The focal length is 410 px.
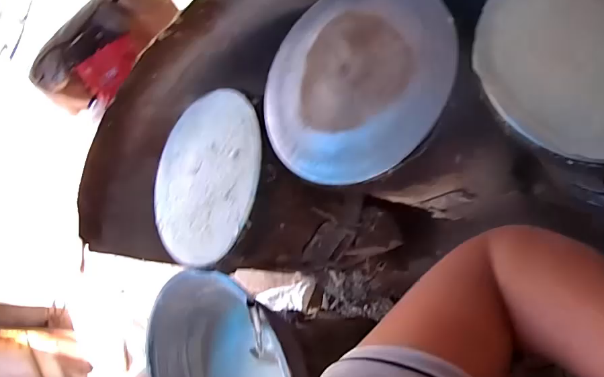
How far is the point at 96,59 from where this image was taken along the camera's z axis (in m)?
1.685

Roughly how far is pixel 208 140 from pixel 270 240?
248 mm

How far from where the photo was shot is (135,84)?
977mm

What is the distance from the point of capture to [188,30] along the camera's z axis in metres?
0.886

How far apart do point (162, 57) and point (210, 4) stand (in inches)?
7.42

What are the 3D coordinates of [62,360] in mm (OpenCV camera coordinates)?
(-1777, 1174, 2370)

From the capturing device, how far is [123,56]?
1.716 meters

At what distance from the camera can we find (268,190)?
0.805 meters

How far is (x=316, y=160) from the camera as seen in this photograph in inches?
26.60

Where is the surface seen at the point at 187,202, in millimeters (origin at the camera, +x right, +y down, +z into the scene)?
(-250, 32, 875)

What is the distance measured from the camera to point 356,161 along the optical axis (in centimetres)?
63.2

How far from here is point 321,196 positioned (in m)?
0.893

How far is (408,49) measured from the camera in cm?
59.6

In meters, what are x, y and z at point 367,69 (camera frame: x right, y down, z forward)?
(0.101, -0.190, 0.635)
